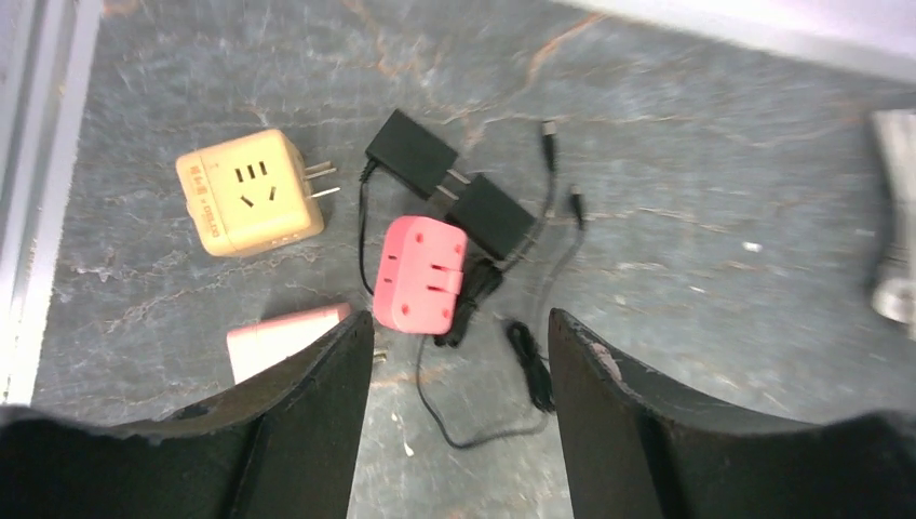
Which sits closer to the frame's right border: the beige cube adapter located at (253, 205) or the plug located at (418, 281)?
the plug
With the camera held level facing south, which way from centre lies the beige cube adapter, west or east?
east
